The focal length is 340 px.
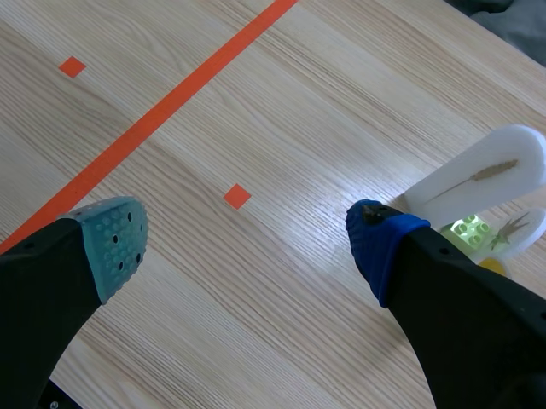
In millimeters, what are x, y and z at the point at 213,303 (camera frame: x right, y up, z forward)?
(-56, -89, 293)

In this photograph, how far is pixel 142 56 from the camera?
1.173 ft

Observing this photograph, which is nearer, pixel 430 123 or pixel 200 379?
pixel 200 379

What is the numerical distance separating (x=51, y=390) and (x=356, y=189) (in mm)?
316

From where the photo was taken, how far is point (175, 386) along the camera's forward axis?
26.9 centimetres

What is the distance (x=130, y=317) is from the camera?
11.01 inches

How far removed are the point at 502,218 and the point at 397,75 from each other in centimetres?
20.2

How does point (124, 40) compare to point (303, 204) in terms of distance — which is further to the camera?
point (124, 40)

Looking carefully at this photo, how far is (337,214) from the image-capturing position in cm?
33.5

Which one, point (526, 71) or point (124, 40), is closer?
point (124, 40)

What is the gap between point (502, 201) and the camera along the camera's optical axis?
24.1 centimetres

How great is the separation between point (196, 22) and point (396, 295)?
15.32 inches

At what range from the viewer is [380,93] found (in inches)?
15.23

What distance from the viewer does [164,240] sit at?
0.995ft

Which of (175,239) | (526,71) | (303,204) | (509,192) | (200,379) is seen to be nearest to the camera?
(509,192)

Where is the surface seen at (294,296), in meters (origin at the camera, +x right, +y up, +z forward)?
(0.015, -0.086, 0.305)

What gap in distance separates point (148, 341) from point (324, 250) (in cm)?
17.4

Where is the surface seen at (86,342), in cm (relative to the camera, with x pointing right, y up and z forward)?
(-15.6, -11.5, 26.9)

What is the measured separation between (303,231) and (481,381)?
0.257 meters

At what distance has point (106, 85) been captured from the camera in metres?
0.341

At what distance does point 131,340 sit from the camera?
0.275 metres

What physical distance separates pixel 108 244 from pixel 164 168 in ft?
0.770

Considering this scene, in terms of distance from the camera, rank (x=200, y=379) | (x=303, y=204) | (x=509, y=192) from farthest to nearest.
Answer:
(x=303, y=204)
(x=200, y=379)
(x=509, y=192)
